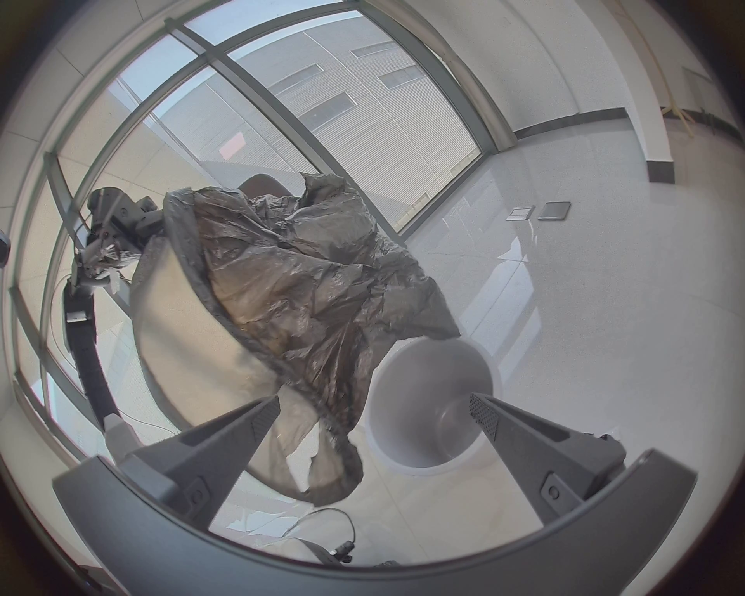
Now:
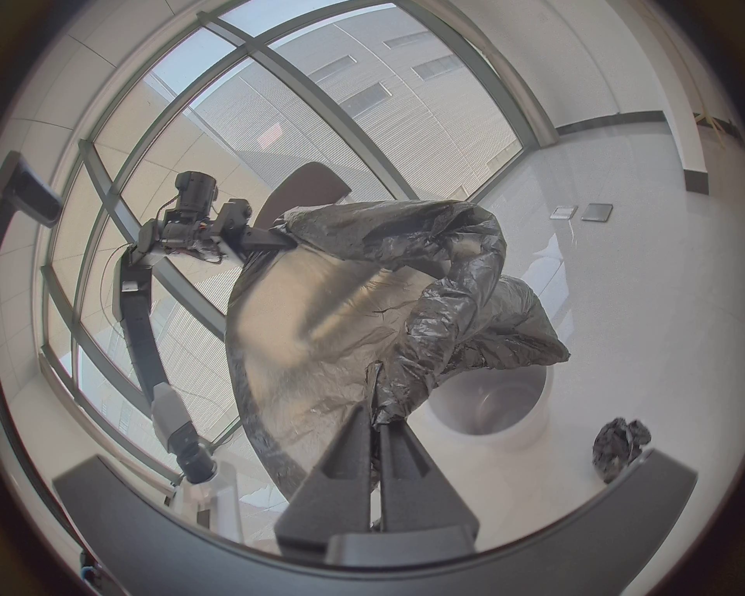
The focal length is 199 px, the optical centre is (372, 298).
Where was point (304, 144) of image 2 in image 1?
[269, 154]
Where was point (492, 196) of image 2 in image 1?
[452, 200]
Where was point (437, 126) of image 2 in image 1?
[401, 134]
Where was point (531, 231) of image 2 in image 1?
[493, 235]
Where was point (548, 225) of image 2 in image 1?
[509, 227]
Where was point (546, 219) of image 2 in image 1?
[505, 221]
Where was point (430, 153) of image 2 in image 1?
[394, 161]
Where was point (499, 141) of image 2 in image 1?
[461, 148]
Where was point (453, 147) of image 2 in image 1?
[418, 154]
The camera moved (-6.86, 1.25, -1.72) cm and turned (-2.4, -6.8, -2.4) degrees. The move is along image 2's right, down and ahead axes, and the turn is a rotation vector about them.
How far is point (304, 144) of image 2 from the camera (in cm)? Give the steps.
Same point in image 1: (269, 154)
Lens distortion: too large to triangulate
Estimated depth ≈ 105.7 cm
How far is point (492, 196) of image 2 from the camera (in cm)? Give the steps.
Same point in image 1: (452, 200)
Lens distortion: too large to triangulate
Estimated depth ≈ 124.3 cm
